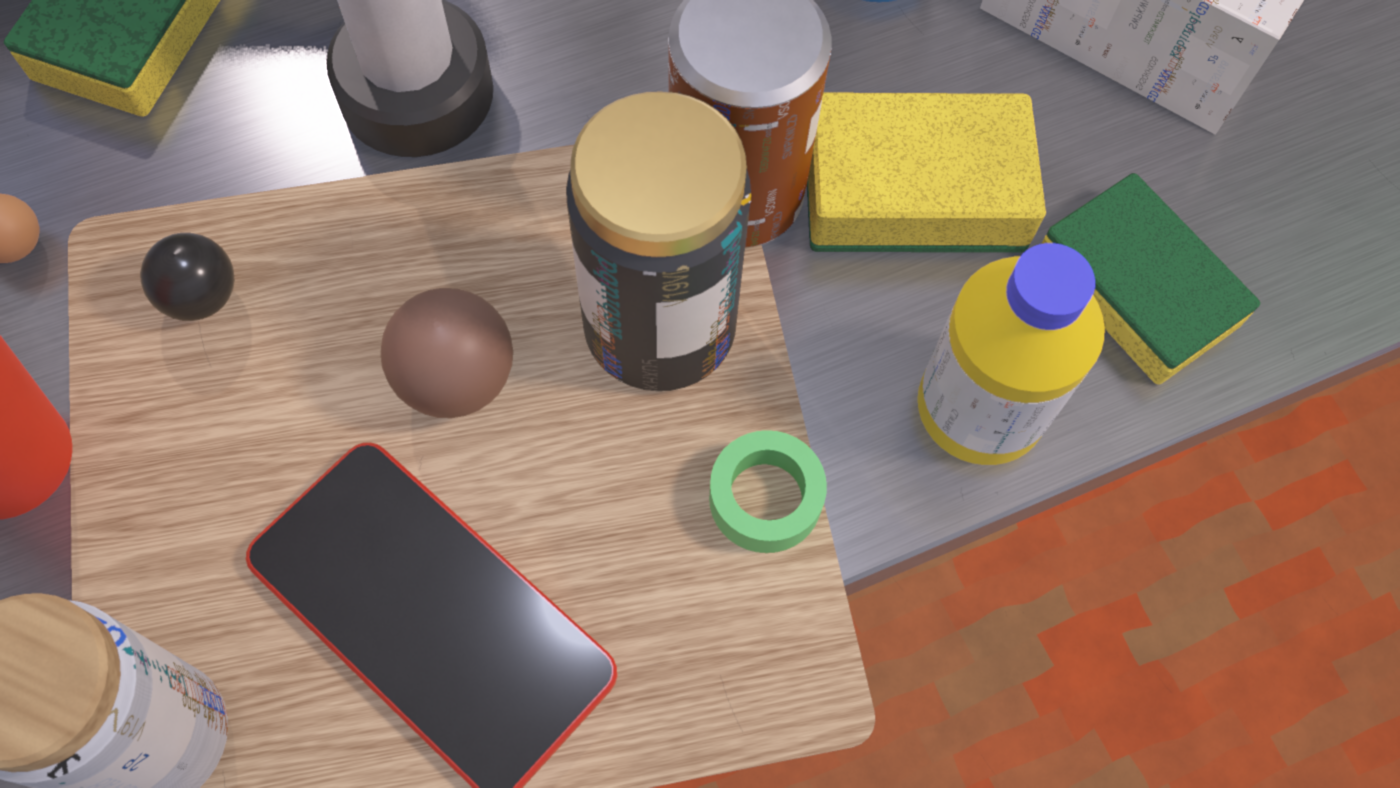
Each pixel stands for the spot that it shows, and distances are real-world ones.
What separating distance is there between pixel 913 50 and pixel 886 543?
10.41 inches

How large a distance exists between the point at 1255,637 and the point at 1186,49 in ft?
3.388

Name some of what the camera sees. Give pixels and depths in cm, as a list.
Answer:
- jar [658,237]: 47.5 cm

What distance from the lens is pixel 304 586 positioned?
554 millimetres

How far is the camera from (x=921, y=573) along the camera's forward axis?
1.500 meters

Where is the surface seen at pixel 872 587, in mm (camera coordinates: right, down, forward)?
(195, 219, 1492)

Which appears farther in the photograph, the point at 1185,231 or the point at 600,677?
the point at 1185,231

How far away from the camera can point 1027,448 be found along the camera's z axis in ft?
1.919

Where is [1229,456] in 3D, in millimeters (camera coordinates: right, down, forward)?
(627, 74, 1564)

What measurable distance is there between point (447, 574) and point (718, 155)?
0.211 m

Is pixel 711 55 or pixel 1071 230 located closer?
pixel 711 55

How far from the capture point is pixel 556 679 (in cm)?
54.1

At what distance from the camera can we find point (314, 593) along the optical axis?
0.553 metres

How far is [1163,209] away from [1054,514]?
961 millimetres

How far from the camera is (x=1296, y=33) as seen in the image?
68.9 centimetres

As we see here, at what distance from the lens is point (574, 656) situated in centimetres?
54.5

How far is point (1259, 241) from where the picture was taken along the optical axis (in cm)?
64.0

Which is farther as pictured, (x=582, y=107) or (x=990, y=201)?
(x=582, y=107)
